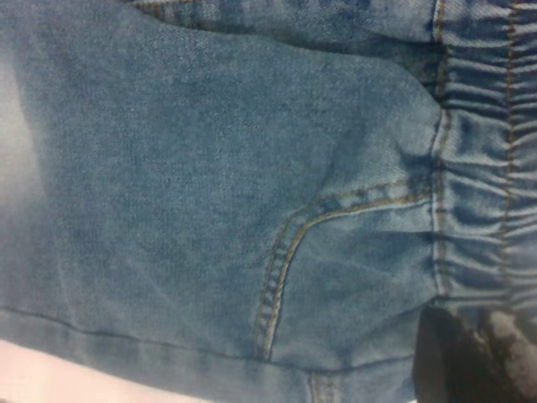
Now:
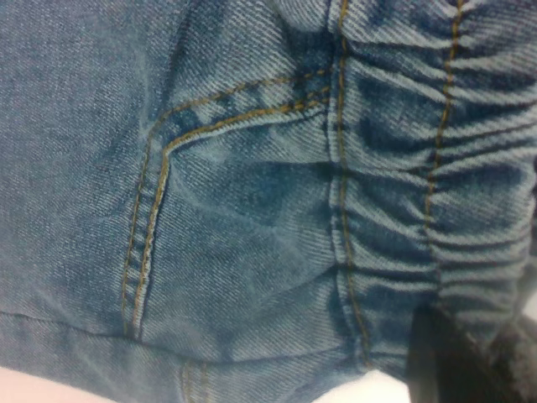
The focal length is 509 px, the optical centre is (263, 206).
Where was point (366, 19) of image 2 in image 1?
[456, 149]
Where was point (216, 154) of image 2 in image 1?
[349, 226]
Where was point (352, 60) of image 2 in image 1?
[447, 172]
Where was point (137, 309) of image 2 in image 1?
[268, 336]
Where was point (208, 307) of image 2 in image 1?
[328, 336]
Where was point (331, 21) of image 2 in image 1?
[434, 150]
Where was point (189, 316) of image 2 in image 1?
[312, 343]
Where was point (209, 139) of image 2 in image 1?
[345, 217]
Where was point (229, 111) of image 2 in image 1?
[363, 200]
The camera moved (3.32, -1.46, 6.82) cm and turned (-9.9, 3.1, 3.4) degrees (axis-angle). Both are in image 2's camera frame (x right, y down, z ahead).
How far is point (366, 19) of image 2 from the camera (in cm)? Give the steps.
Same point in image 1: (456, 149)
Lens distortion: small
With the camera's turn undone = (456, 149) rotated by (9.9, -3.1, -3.4) degrees = (425, 48)
Disparity in x = 425 - 366 = 59 px
Pixels from centre = 425 - 263 = 162 px
Depth = (focal length · move right - pixels from centre · move ahead) / disparity = (509 · 3.32 - 162 · 6.82) / 59 = (1689.88 - 1104.84) / 59 = 585.04 / 59 = 9.9 cm
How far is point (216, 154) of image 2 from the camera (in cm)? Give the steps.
Same point in image 1: (349, 226)
Lens distortion: small
With the camera's turn undone = (349, 226) rotated by (9.9, -3.1, -3.4) degrees = (320, 133)
Disparity in x = 320 - 216 = 104 px
Pixels from centre = 320 - 263 = 57 px
Depth = (focal length · move right - pixels from centre · move ahead) / disparity = (509 · 3.32 - 57 · 6.82) / 104 = (1689.88 - 388.74) / 104 = 1301.14 / 104 = 12.5 cm
